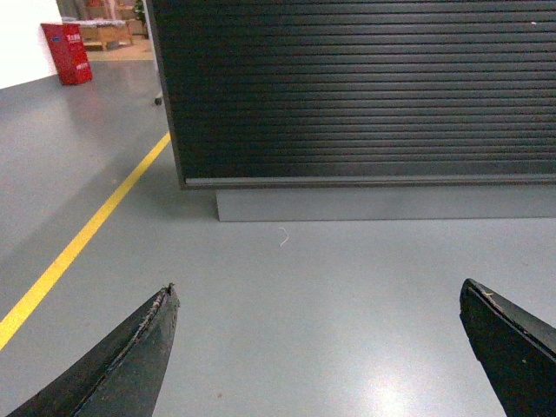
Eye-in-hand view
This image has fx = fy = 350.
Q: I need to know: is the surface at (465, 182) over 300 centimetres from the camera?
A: No
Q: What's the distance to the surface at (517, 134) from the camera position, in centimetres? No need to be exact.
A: ~100 centimetres
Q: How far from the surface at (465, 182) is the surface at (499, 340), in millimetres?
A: ~1118 millimetres
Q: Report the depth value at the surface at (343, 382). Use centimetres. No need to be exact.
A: ~70 centimetres
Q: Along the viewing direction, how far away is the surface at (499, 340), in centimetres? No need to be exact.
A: ~8 centimetres
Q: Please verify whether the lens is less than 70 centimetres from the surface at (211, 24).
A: No
